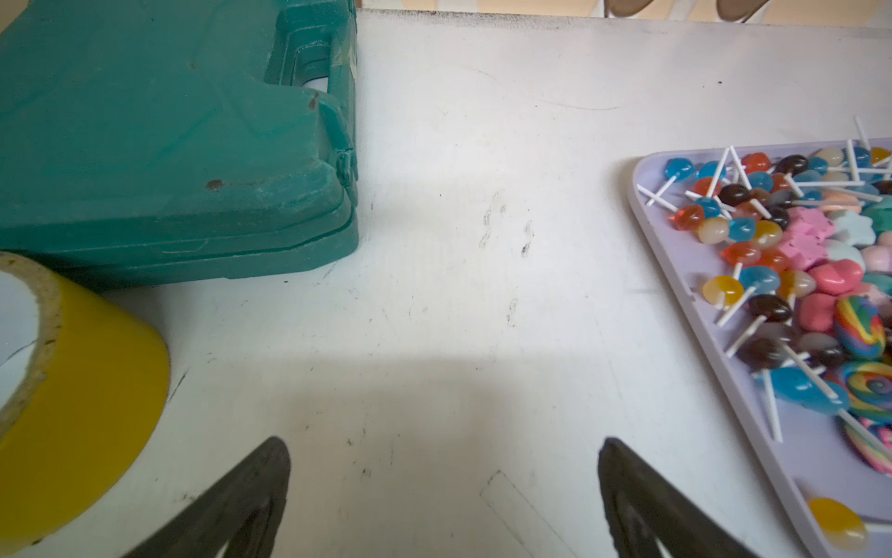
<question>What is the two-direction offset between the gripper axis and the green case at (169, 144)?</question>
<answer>left by 11.7 centimetres; up by 7.6 centimetres</answer>
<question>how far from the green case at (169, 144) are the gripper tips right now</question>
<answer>approx. 16.0 centimetres</answer>
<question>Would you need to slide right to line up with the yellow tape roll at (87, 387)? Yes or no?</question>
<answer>no</answer>
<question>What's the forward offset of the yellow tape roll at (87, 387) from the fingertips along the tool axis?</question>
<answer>approx. 1.7 centimetres</answer>
